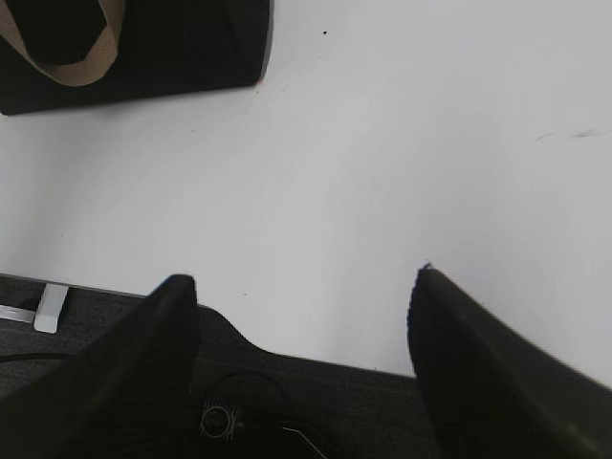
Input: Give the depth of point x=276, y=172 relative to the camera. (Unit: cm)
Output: 36.9 cm
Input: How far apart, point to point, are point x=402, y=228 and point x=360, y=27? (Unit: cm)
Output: 18.5 cm
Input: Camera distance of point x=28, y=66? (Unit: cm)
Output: 37.4 cm
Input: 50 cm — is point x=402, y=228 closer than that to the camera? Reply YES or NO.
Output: YES
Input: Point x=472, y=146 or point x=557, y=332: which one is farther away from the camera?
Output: point x=472, y=146
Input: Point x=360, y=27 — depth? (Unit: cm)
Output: 40.6 cm
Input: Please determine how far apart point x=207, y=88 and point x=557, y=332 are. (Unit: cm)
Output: 31.7 cm
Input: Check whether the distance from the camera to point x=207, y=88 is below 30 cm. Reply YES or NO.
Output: NO
